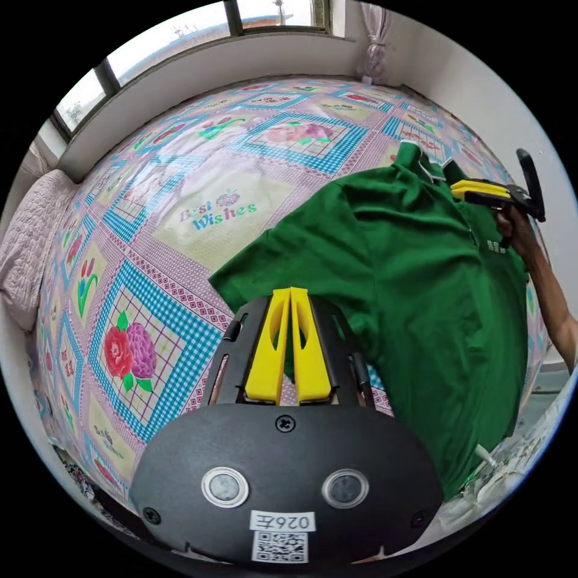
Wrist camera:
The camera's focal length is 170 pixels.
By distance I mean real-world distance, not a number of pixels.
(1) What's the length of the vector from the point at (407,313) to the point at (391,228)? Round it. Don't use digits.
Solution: Twelve centimetres.
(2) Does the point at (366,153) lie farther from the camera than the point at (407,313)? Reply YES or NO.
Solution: YES.
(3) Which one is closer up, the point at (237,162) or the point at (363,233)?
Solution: The point at (363,233).
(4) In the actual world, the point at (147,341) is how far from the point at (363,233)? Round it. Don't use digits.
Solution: Thirty-four centimetres.
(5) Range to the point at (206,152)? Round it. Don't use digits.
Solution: Twenty-nine centimetres.
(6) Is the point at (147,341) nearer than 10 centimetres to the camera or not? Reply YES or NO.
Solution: NO.
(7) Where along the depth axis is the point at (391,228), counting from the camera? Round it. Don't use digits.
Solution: Twenty-one centimetres.
